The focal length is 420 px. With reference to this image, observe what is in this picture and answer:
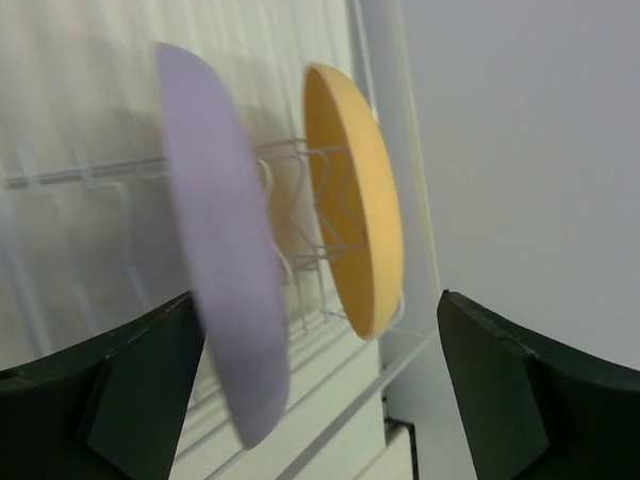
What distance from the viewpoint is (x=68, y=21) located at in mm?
250

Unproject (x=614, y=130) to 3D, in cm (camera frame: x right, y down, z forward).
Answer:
(28.3, -10.5, 39.8)

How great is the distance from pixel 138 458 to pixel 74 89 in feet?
0.77

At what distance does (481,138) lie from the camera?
18.60 inches

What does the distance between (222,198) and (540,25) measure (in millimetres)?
440

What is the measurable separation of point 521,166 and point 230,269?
0.41 metres

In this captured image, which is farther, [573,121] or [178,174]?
[573,121]

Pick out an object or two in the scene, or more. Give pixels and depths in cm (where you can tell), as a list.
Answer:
- orange plate (356, 212)
- rack (292, 169): 40.4 cm
- lavender plate (223, 297): 12.9 cm

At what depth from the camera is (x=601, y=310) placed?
422 mm

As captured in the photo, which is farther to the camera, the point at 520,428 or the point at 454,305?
the point at 454,305

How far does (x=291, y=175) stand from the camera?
1.317 feet

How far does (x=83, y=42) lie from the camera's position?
25.6 centimetres

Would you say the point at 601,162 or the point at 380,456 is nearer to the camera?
the point at 601,162

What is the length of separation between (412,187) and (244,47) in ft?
0.88

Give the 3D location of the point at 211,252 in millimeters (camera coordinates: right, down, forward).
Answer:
(-33, 4, 127)

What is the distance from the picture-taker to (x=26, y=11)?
23.3cm

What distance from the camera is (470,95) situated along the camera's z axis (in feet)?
1.56

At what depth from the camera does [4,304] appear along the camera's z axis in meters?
0.22
